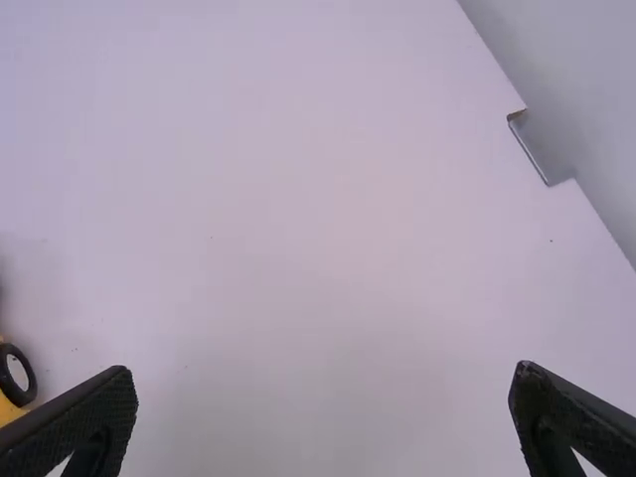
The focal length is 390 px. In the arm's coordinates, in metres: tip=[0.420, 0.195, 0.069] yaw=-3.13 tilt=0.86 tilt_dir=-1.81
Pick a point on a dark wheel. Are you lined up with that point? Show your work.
Dark wheel: pixel (17, 375)
Where the gripper would land, going straight down: (262, 391)
Error right in the image: about -0.100 m
Error up in the image: about 0.005 m
Image right, in the arm's axes = (cos(yaw), sin(yaw)) = (cos(-3.13), sin(-3.13)) = (-1.000, -0.012)
Image up, in the arm's axes = (-sin(yaw), cos(yaw)) = (0.012, -1.000)
Move = error right * image right + error up * image up = -0.100 * (-1.000, -0.012) + 0.005 * (0.012, -1.000) = (0.100, -0.004) m
Goal = tip + move = (0.420, 0.195) + (0.100, -0.004) = (0.520, 0.191) m
Length of the move = sqrt(0.100^2 + (-0.004)^2) = 0.100 m
Lined up (within 0.02 m)? 0.100 >= 0.02, so no
